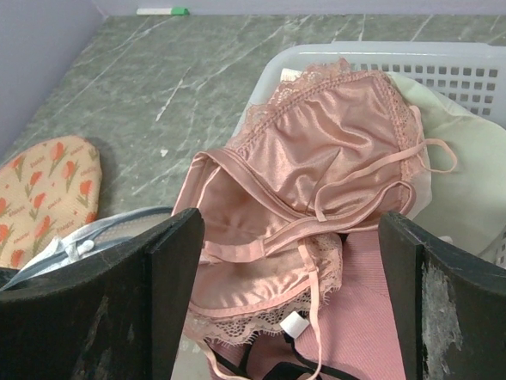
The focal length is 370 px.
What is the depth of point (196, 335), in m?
0.246
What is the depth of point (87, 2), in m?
0.734
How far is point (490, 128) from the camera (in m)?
0.301
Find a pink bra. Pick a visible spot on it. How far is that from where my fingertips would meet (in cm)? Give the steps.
Where the fingertips would meet: pixel (290, 218), depth ≈ 14.9 cm
Pink bra: pixel (321, 165), depth ≈ 29.3 cm
Ahead = object depth - fingertip depth = 29.3 - 14.9 = 14.4 cm
Right of the fingertips ≈ 1.9 cm
Down from the fingertips ≈ -2.4 cm
Total distance = √(ahead² + right² + down²) = √(14.4² + 1.9² + (-2.4)²) = 14.7 cm
